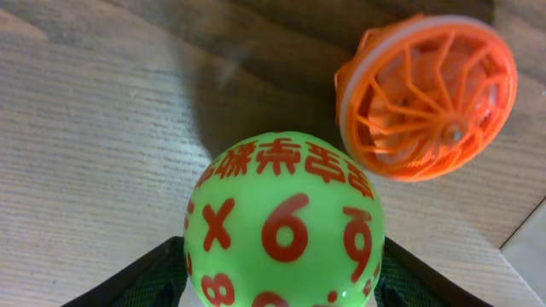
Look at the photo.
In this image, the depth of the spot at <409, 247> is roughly 14.6 cm.
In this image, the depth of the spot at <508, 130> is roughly 11.2 cm.
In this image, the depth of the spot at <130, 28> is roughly 9.0 cm.
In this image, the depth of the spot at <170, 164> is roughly 11.8 cm.
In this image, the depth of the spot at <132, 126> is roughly 10.8 cm.
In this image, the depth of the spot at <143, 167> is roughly 11.8 cm.
